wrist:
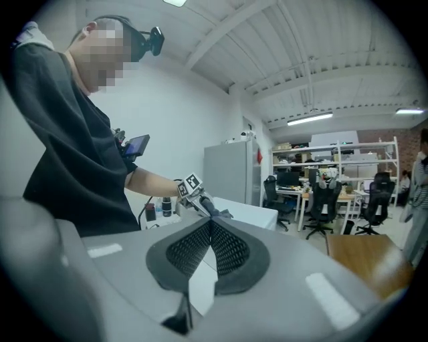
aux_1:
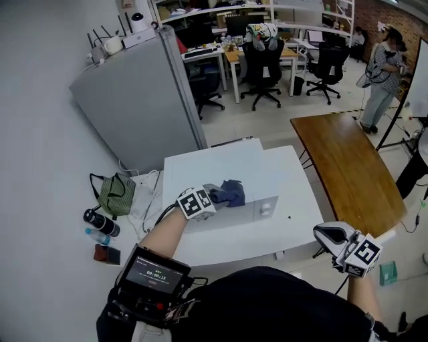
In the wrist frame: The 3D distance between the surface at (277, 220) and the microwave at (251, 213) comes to two hundred thirteen centimetres.
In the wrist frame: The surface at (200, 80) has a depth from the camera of one hundred twenty-eight centimetres.
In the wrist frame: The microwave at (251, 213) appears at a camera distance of forty-four centimetres.
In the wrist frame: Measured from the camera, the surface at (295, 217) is one hundred eighty-eight centimetres away.
